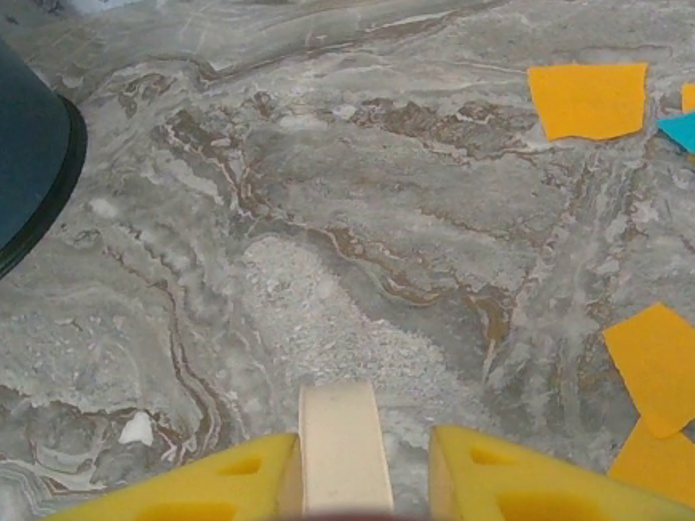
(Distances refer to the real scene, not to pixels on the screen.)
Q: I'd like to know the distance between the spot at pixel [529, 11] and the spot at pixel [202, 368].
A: 12.2 inches
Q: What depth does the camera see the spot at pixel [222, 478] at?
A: 3.0 inches
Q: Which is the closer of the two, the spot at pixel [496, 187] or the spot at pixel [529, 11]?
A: The spot at pixel [496, 187]
